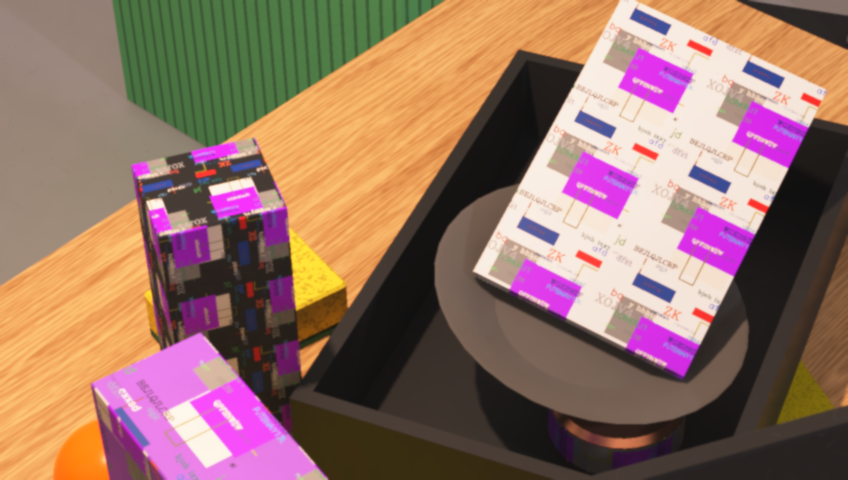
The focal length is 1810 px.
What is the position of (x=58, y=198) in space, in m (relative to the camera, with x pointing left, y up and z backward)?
(0.502, 0.057, -2.485)

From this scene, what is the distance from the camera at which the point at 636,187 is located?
114.1 cm

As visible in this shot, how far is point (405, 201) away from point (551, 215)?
8.00 inches

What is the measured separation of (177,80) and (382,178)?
48.74 inches

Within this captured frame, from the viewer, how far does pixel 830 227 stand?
1.174m

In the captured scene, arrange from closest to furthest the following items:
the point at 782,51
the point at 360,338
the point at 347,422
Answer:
the point at 347,422 → the point at 360,338 → the point at 782,51

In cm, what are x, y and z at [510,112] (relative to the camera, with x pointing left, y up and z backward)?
(-6.3, 9.2, -131.2)

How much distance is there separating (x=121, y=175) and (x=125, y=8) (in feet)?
0.762

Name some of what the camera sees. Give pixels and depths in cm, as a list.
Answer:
- book [650,186]: 114.1 cm

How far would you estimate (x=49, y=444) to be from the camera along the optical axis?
3.752ft

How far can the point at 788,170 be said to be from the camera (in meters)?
1.286

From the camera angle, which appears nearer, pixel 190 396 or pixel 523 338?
pixel 190 396

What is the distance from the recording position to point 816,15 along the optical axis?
9.053 feet

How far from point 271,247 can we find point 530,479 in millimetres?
197

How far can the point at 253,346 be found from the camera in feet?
3.454

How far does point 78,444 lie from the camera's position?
1058 mm

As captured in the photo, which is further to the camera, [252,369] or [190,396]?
[252,369]

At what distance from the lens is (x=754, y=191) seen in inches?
44.80
